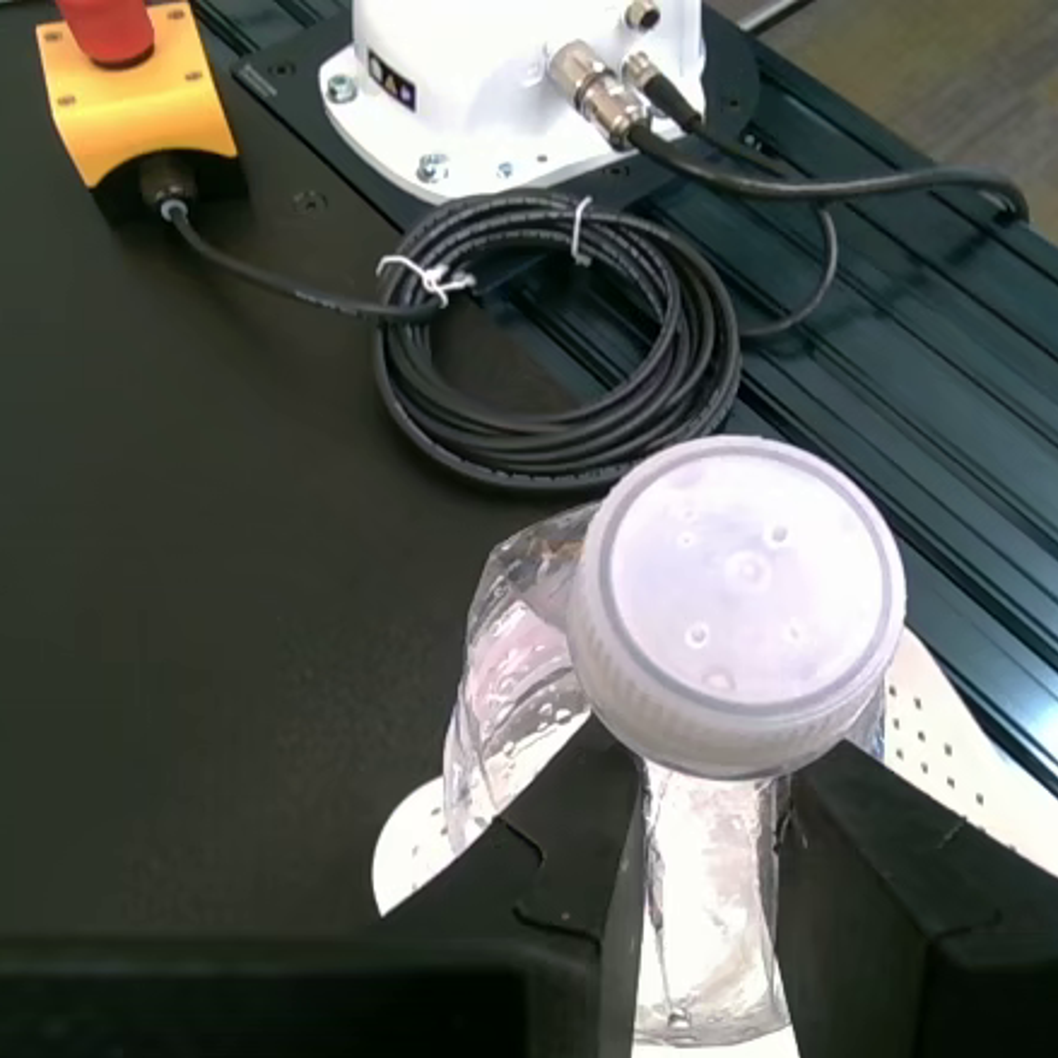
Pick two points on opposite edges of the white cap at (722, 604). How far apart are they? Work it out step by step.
Real span ≈ 2.7 cm
Endpoints: (581, 564), (891, 652)
Span in pixels = √((891 - 581)² + (652 - 564)²) = 322 px
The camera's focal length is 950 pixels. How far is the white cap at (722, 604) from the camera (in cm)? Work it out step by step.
Depth = focal length × real span / span in pixels = 950 × 2.7 / 322 = 8.0 cm
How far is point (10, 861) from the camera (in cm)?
32.3
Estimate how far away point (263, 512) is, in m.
0.390
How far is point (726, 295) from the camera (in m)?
0.421
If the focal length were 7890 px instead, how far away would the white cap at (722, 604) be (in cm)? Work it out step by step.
Depth = focal length × real span / span in pixels = 7890 × 2.7 / 322 = 66.2 cm
